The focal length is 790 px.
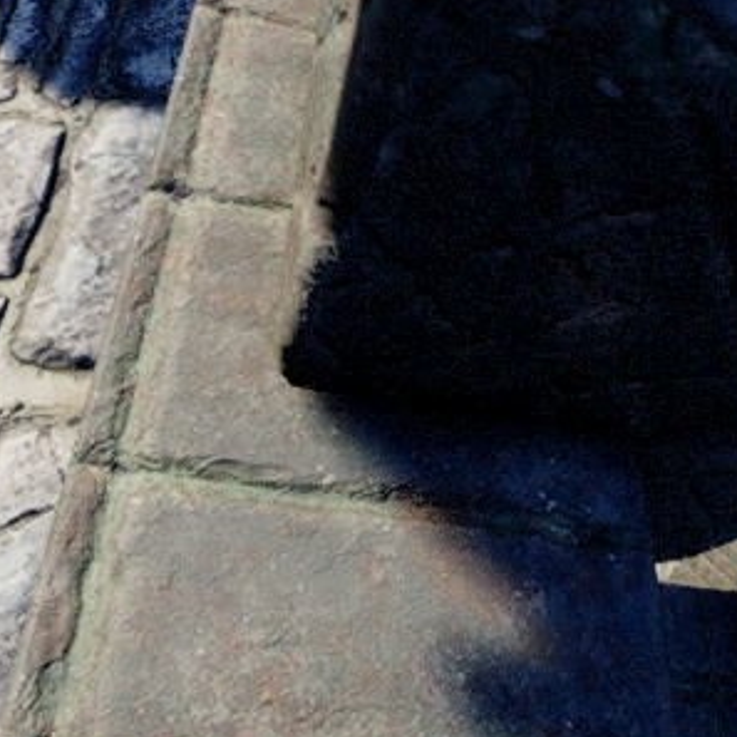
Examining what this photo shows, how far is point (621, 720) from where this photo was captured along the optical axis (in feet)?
4.16

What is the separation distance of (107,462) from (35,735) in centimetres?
36

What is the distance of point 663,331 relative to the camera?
3.62ft

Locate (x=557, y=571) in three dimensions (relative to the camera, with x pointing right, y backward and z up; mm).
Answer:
(303, -1337, -315)

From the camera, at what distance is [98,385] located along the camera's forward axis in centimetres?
129

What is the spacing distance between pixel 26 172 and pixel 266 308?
1.59 meters

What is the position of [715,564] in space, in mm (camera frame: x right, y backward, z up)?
(3076, -7349, -1671)

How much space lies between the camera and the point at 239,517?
125 centimetres

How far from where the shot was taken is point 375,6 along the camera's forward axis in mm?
682

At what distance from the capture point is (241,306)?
140 cm

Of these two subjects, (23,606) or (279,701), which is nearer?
(279,701)

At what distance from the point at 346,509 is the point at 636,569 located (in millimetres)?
496

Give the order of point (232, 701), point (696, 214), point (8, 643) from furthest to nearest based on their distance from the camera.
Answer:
point (8, 643), point (232, 701), point (696, 214)

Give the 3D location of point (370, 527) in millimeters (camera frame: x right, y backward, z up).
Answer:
(4, -1295, -238)

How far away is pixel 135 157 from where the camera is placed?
2.68 meters

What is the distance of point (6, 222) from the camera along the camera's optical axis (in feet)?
8.12

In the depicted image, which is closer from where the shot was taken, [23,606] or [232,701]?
[232,701]

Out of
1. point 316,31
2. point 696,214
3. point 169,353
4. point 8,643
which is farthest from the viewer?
point 8,643

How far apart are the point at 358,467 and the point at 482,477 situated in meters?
0.21

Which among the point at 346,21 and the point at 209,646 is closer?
the point at 346,21

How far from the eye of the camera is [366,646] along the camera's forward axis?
1.22 metres

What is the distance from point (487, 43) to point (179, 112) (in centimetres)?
103

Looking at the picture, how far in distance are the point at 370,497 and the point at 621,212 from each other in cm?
65
